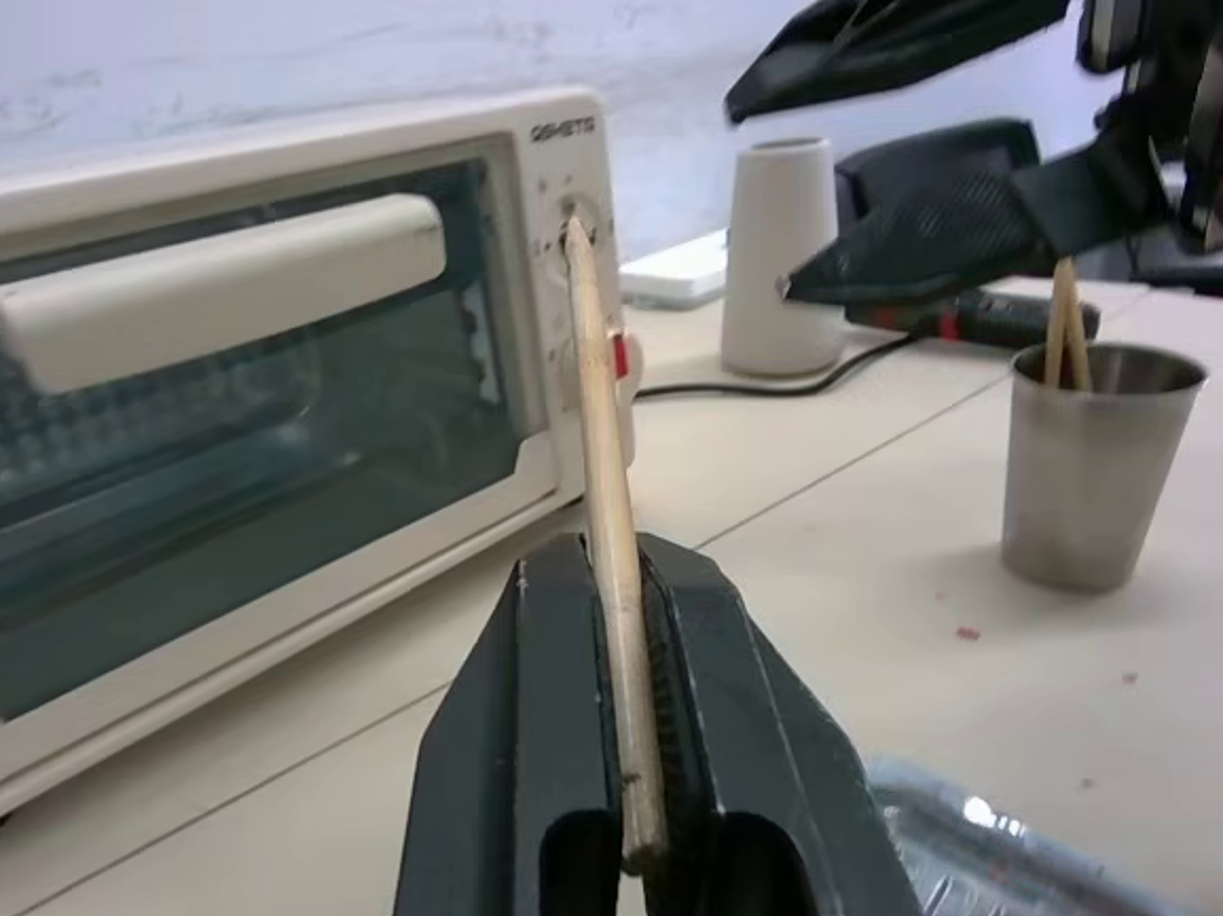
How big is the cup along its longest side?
Approximately 9.6 cm.
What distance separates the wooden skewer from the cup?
Straight line: 26.0 cm.
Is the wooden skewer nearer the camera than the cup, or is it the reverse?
The wooden skewer is the nearer one.
